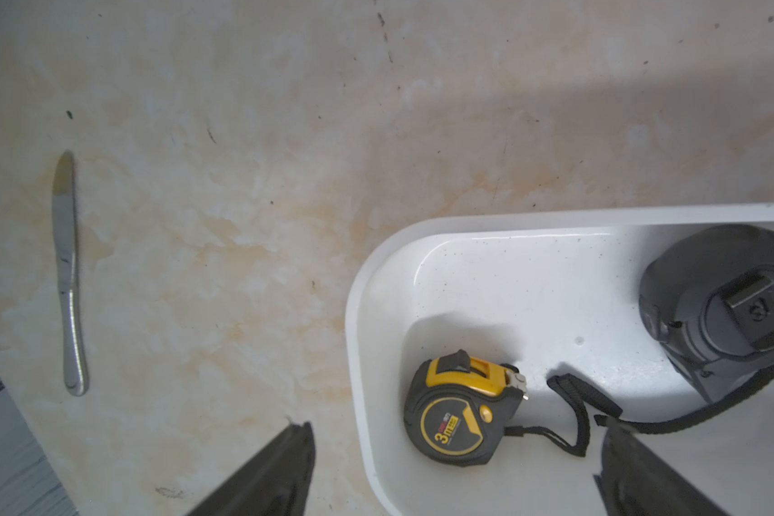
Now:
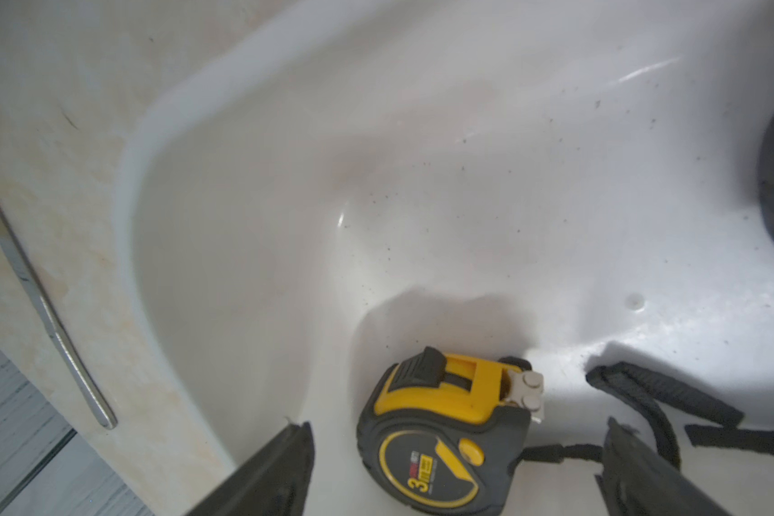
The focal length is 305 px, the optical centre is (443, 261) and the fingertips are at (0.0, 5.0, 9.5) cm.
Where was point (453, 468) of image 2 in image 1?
[470, 425]
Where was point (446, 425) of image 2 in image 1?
[474, 395]
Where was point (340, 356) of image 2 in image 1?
[393, 349]
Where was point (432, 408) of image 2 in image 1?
[466, 384]
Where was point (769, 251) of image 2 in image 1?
[640, 325]
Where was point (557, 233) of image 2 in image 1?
[546, 297]
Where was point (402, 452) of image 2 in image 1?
[439, 413]
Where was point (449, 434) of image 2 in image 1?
[474, 401]
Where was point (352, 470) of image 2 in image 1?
[395, 427]
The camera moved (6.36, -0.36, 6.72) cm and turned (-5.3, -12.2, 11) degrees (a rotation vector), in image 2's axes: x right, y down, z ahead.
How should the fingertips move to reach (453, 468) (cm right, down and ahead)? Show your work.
Same point in image 1: (470, 425)
Lens distortion: small
Without the rotation = (470, 425) rotated by (5.3, 12.2, -11) degrees = (564, 383)
Disparity in x = 564 - 453 = 111 px
Pixels from centre = 564 - 443 = 121 px
Depth = (focal length * move right - pixels from centre * move ahead) / disparity = (305 * 6.36 - 121 * 6.72) / 111 = (1939.8 - 813.12) / 111 = 1126.68 / 111 = 10.2 cm
Right of the camera ≈ 0.3 cm
Down from the camera ≈ 6.5 cm
Offset = (right, down, depth) - fingertips = (0.3, 6.5, 10.2) - (0.0, 5.0, 9.5) = (0.3, 1.5, 0.7) cm
Would closing now pinch that exact spot? maybe
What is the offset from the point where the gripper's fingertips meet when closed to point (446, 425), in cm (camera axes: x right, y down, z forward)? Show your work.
Same point in image 1: (474, 395)
Lens distortion: small
Without the rotation = (474, 395) rotated by (5.3, 12.2, -11) degrees = (563, 354)
Disparity in x = 563 - 446 = 117 px
Pixels from centre = 563 - 443 = 120 px
Depth = (focal length * move right - pixels from centre * move ahead) / disparity = (305 * 6.36 - 120 * 6.72) / 117 = (1939.8 - 806.4) / 117 = 1133.4 / 117 = 9.7 cm
Right of the camera ≈ 0.1 cm
Down from the camera ≈ 4.9 cm
Offset = (right, down, depth) - fingertips = (0.1, 4.9, 9.7) - (0.0, 5.0, 9.5) = (0.1, -0.1, 0.2) cm
Would closing now pinch that exact spot? yes
